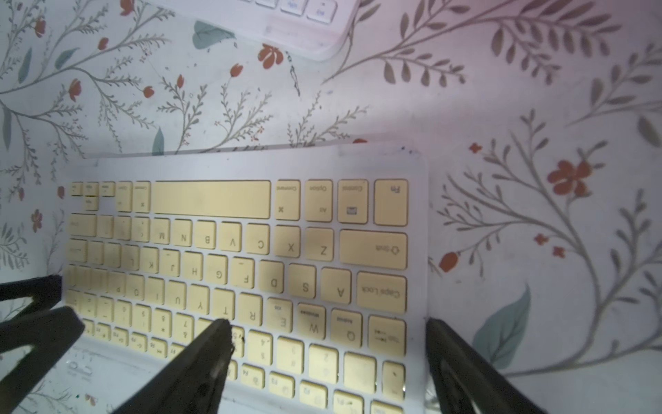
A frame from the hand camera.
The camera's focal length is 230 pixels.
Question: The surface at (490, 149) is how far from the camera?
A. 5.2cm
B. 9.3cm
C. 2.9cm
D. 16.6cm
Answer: B

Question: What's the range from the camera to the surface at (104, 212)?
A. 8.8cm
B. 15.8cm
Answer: B

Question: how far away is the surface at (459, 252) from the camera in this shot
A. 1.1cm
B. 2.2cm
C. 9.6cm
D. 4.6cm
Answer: C

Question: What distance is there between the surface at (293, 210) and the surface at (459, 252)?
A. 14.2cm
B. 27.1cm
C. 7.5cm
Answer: C

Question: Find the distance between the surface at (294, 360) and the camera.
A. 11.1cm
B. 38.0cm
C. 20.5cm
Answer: A

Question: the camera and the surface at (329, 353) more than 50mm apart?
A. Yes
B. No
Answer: A

